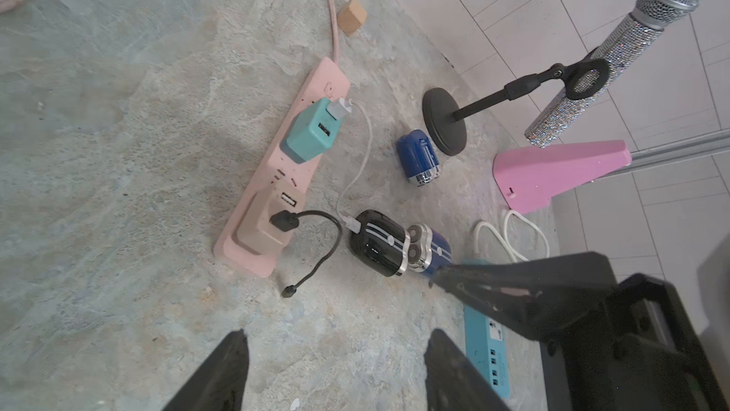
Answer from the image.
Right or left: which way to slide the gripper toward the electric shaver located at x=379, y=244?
right

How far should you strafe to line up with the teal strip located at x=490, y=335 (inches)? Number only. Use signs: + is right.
+7.8

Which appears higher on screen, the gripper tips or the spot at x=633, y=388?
the gripper tips

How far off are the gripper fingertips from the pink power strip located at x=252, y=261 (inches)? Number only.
6.4

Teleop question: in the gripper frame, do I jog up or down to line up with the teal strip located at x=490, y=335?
down

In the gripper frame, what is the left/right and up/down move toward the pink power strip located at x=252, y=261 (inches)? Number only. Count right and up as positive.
(-2.6, -3.3)

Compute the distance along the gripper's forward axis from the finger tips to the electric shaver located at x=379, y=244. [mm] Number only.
185

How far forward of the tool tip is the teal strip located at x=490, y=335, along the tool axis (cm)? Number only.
20.1

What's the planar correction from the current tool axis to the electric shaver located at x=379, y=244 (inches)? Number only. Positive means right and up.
(+1.7, -4.8)

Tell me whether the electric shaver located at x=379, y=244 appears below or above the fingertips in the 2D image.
above

